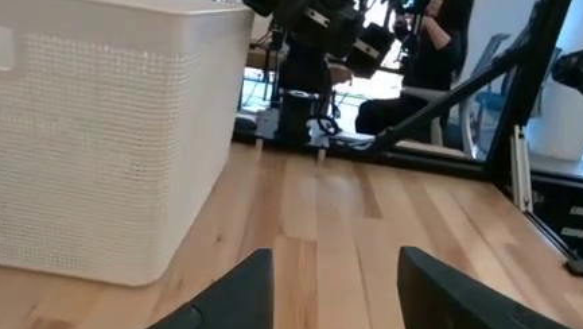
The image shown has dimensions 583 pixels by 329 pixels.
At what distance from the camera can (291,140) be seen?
2.445 feet

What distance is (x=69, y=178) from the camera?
1.033 feet

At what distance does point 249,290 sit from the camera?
0.079 m

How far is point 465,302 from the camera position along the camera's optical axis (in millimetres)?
72

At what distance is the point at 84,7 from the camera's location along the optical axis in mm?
262

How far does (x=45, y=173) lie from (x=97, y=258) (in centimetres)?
7.7

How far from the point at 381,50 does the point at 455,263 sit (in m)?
0.274

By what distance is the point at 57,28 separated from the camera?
10.59 inches

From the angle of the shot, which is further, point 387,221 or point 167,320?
point 387,221

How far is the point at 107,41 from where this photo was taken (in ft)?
0.889

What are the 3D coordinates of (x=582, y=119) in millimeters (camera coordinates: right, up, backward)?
(2213, 342, -3270)

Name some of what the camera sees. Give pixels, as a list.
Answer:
- person (439, 33)

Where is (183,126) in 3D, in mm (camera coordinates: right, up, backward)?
(-78, 27, -321)

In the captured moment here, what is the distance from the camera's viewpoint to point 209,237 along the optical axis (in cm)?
45.0

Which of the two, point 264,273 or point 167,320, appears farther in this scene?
point 264,273

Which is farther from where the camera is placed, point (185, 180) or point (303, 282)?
point (303, 282)

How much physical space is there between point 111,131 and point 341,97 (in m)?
0.521

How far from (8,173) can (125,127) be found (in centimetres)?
9.9
